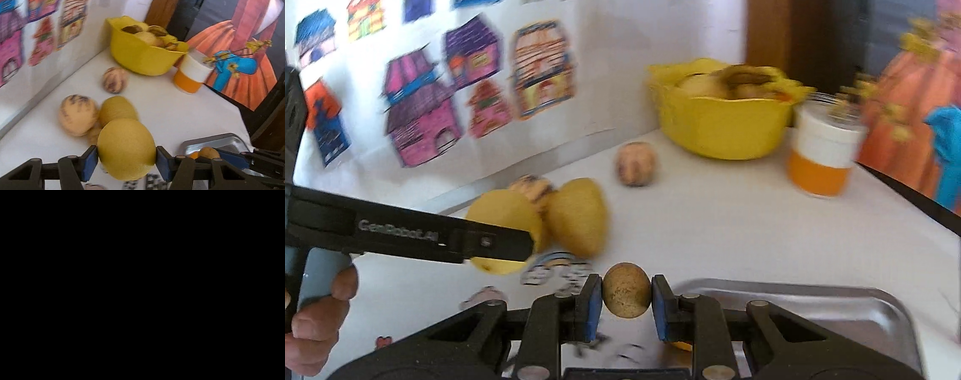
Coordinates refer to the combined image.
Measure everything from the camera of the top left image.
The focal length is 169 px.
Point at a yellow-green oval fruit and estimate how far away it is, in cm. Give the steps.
Pixel: (117, 108)
Opposite edges: (98, 113), (134, 107)
Apparent size = sqrt((134 - 98)^2 + (113 - 107)^2) = 36 px
Actual size: about 4.9 cm
Depth = focal length * actual size / apparent size = 169 * 4.9 / 36 = 23.0 cm
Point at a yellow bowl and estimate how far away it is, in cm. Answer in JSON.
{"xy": [143, 57], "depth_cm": 35.2}
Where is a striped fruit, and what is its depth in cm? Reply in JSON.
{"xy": [78, 115], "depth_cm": 19.9}
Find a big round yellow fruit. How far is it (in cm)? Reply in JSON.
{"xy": [126, 149], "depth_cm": 12.7}
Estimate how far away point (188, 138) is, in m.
0.301
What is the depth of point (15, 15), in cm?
11.1
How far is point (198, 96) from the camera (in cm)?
44.4
